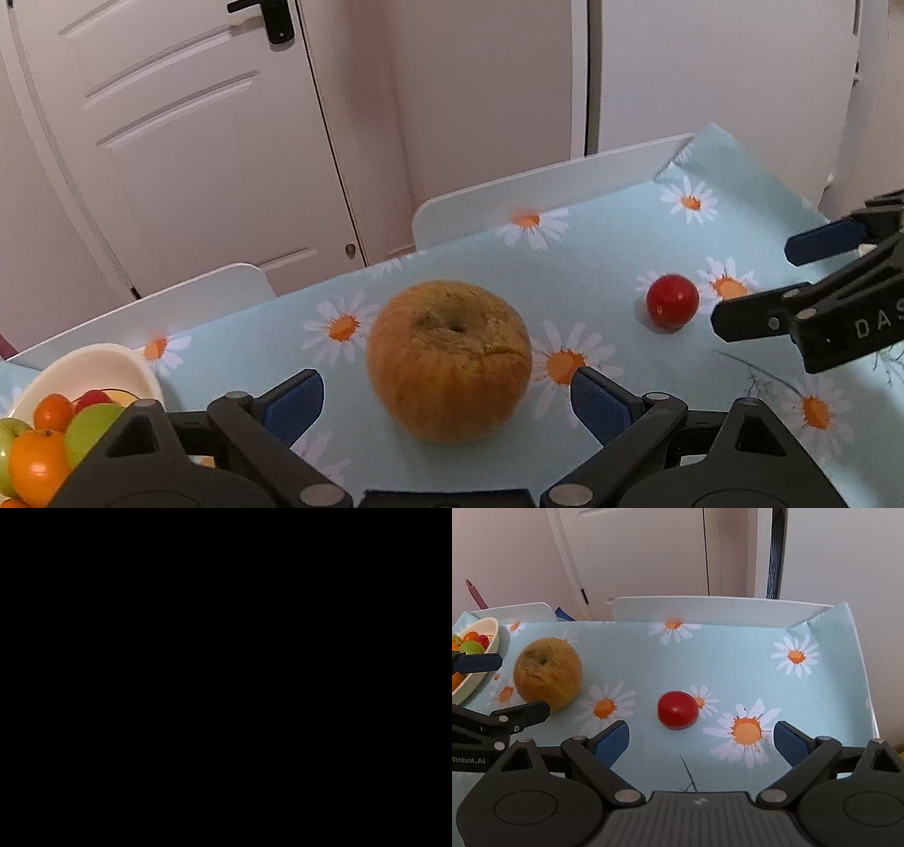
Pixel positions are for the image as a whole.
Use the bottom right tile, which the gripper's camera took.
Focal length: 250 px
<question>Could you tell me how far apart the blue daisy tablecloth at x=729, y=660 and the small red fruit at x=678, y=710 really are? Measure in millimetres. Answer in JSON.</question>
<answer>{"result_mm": 86}</answer>
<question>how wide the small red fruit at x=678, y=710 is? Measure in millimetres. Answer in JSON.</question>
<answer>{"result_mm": 33}</answer>
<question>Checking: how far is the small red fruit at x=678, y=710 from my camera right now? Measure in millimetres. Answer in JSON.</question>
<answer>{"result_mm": 192}</answer>
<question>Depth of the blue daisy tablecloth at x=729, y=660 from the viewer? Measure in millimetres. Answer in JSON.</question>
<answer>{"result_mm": 252}</answer>
